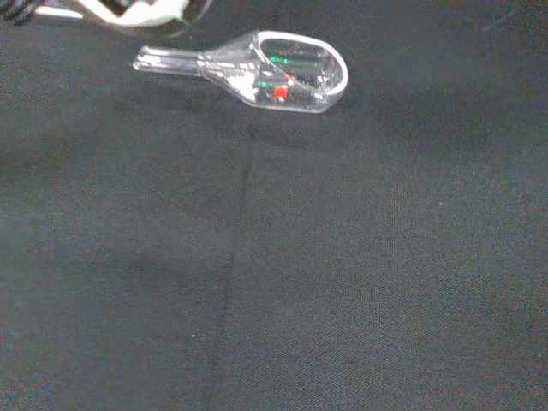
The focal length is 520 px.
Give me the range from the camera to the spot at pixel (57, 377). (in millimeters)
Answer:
It's about 206 mm away.
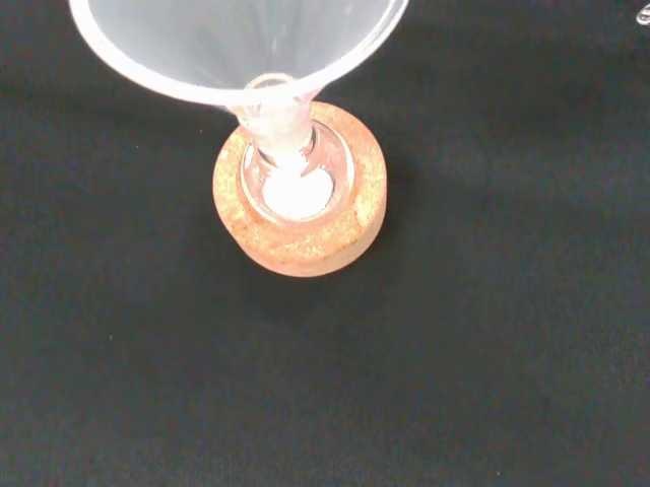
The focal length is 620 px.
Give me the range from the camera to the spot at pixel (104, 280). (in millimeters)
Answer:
It's about 298 mm away.
